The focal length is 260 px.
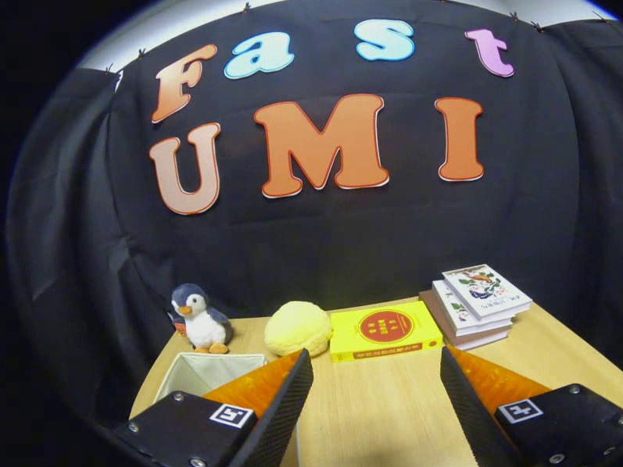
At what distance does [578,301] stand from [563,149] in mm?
692

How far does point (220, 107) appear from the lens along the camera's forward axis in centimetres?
68.0

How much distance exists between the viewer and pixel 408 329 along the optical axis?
1.720ft

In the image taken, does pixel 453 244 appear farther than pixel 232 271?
No

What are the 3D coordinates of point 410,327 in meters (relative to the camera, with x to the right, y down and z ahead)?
(0.224, 0.256, 0.531)

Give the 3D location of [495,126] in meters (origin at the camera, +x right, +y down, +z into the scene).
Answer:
(0.546, -0.409, 0.586)

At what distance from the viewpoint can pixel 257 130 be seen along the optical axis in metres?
0.68

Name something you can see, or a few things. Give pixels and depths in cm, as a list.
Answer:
- pale open-topped container (200, 370): 39.5 cm
- wooden table (377, 434): 29.1 cm
- round yellow plush (298, 327): 52.0 cm
- yellow book (385, 332): 53.8 cm
- small toy penguin (200, 321): 61.1 cm

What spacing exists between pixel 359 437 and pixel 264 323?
520 millimetres

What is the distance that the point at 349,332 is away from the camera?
0.56m

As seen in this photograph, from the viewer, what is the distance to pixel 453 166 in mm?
643

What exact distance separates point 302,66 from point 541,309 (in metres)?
1.07

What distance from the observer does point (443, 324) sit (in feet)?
1.66

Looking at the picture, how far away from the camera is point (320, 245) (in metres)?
0.76

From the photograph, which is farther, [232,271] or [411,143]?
[232,271]

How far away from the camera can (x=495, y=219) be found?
666 millimetres

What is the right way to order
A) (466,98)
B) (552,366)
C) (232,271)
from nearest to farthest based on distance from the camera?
(552,366) → (466,98) → (232,271)

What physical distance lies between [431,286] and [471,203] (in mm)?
338
